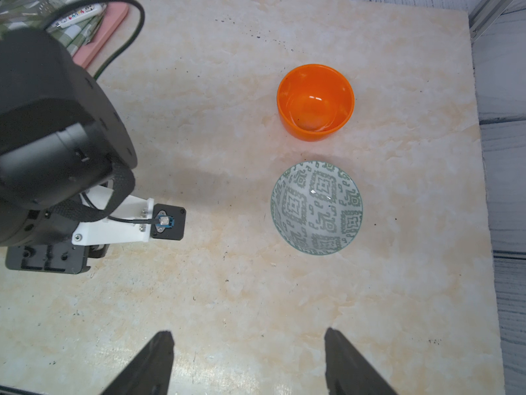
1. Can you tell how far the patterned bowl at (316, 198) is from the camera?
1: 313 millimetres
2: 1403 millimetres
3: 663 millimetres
1
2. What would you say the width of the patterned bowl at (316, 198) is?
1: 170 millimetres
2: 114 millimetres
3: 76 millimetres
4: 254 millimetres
2
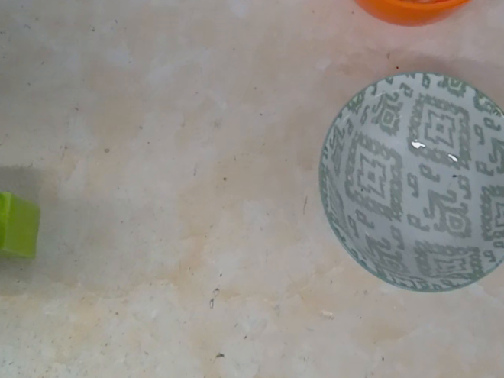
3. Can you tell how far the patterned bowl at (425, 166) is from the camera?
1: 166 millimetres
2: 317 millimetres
2
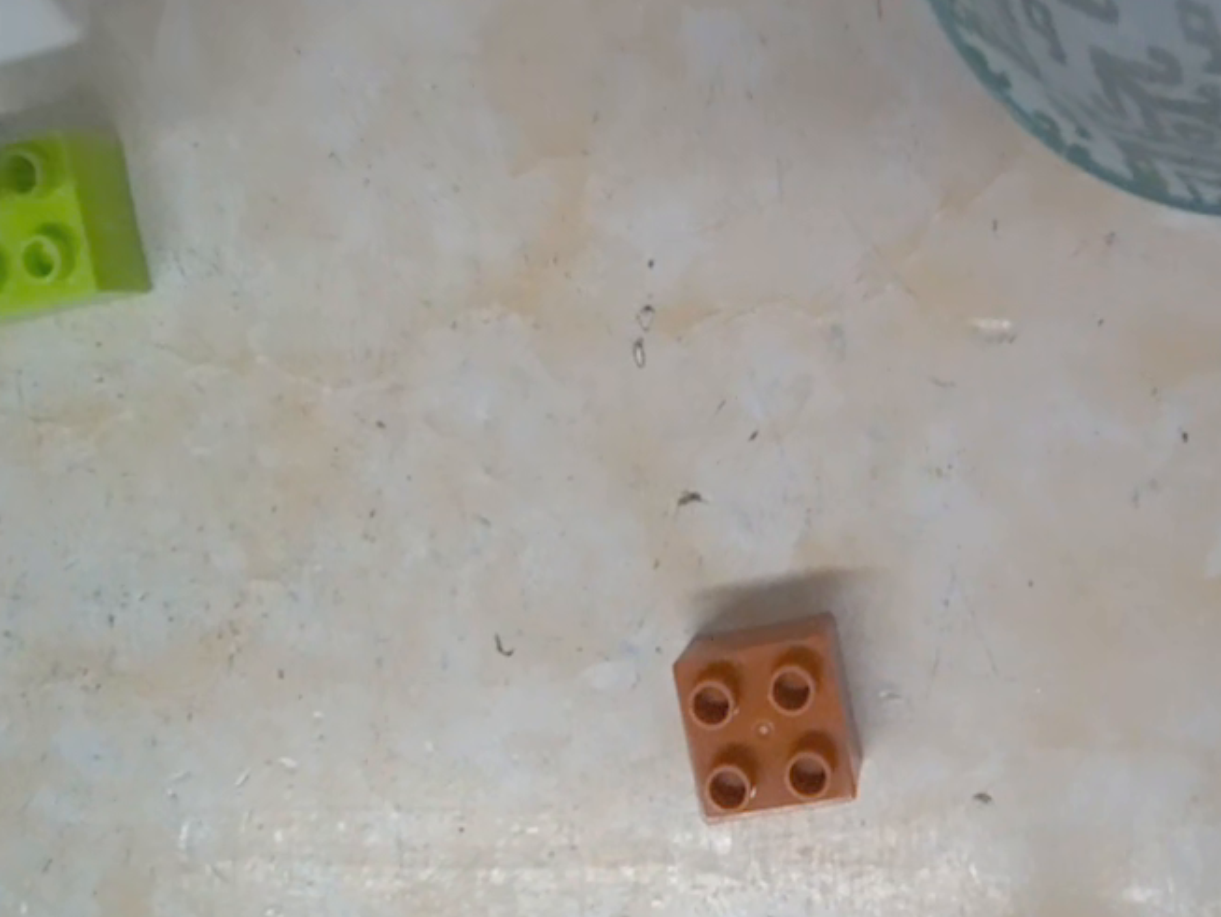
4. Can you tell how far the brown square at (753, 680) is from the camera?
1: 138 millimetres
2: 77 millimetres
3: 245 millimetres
3
